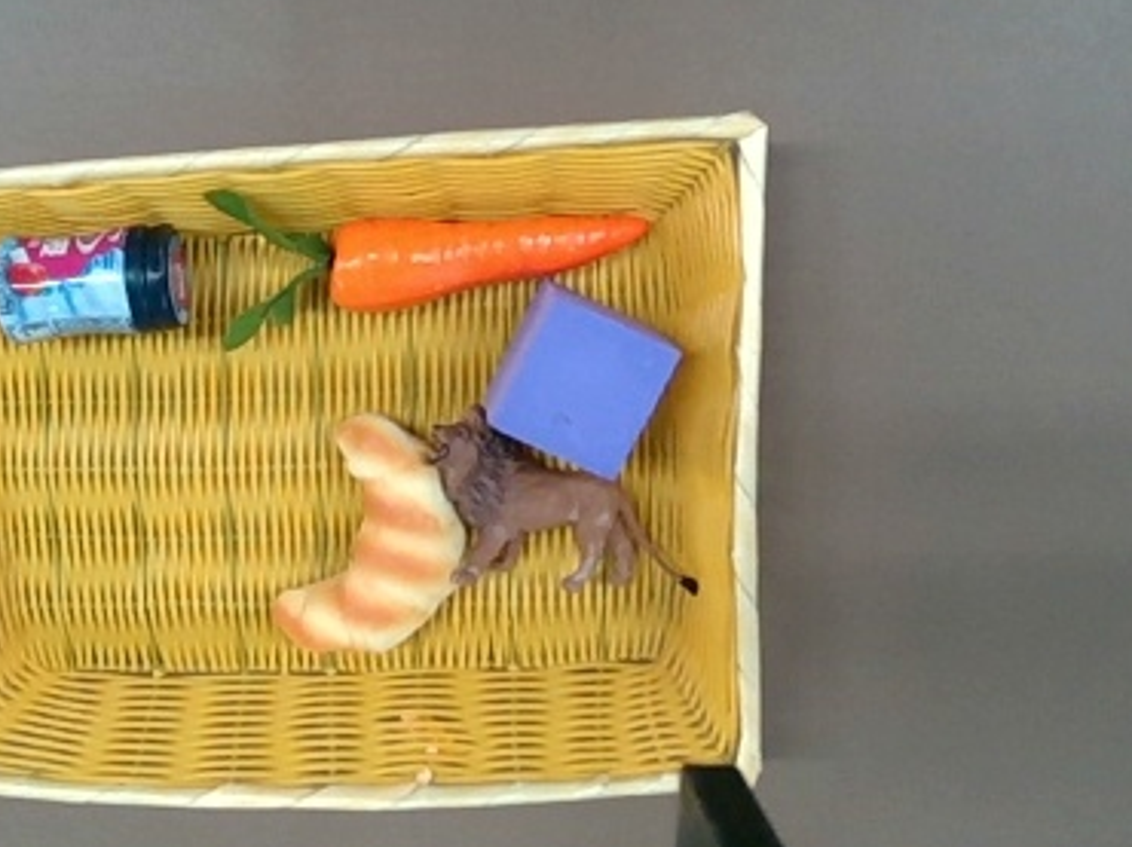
Query: With image rows numbered from the top starting at zero, is the row number of the brown animal toy @ (546, 509) smaller than that of the purple cube @ (585, 377)?
Options: yes | no
Result: no
Query: Which way would a fan aimed from the orange-striped croissant toy @ (383, 539) at the purple cube @ (585, 377) push the air, right or left as seen by the camera?
Options: right | left
Result: right
Query: To set a sponge in the same half of the image as the orange-striped croissant toy @ (383, 539), should the robot put it in the right or left half?
Options: right | left
Result: left
